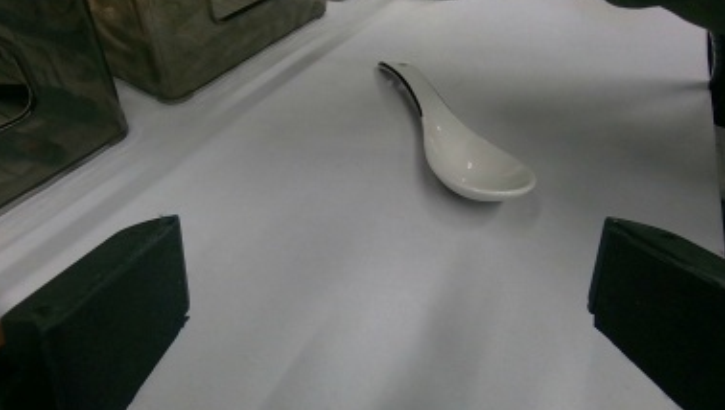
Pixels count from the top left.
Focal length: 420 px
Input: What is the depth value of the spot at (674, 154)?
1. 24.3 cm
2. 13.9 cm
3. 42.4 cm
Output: 1
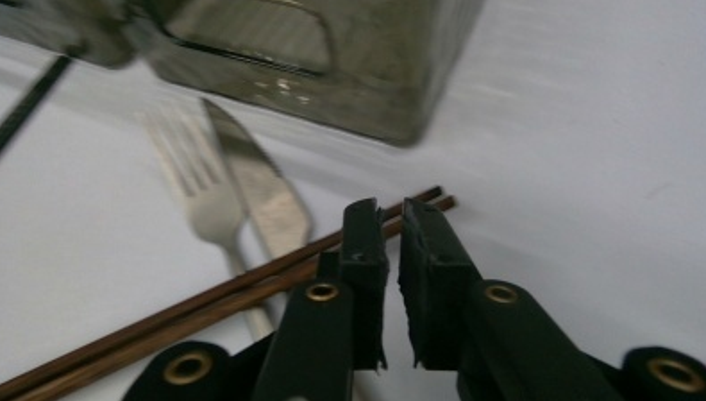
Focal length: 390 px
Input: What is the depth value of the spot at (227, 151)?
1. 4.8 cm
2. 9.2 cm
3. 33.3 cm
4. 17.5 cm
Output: 4
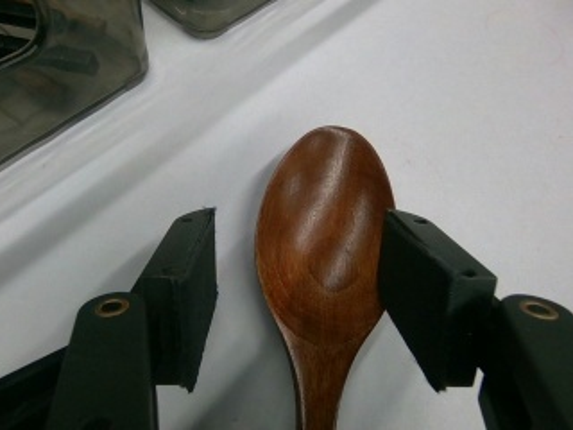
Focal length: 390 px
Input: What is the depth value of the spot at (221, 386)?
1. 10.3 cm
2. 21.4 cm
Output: 1
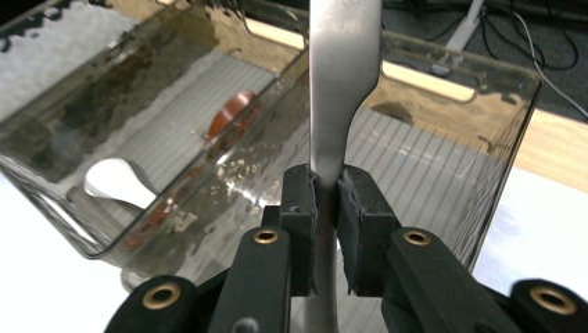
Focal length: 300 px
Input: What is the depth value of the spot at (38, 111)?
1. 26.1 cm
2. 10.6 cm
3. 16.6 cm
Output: 1
